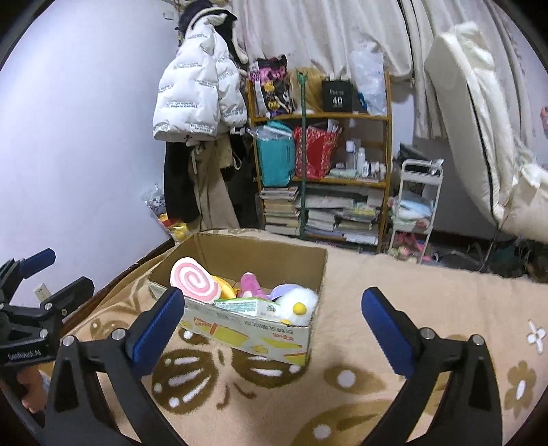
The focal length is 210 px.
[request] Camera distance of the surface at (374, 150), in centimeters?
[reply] Roughly 103.9 centimeters from the viewpoint.
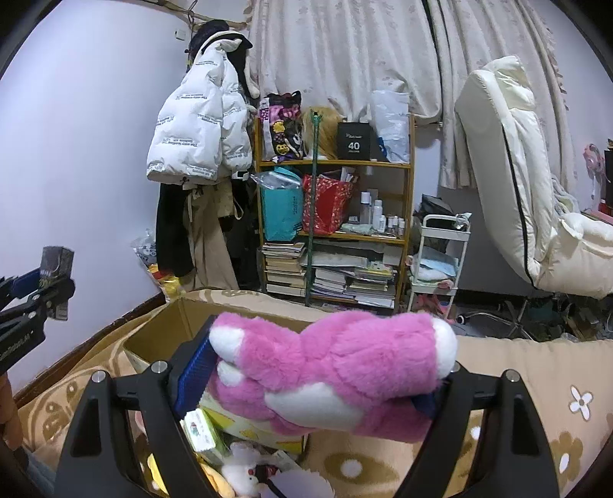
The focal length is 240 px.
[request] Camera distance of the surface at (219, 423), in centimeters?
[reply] Roughly 21.8 centimeters from the viewpoint.
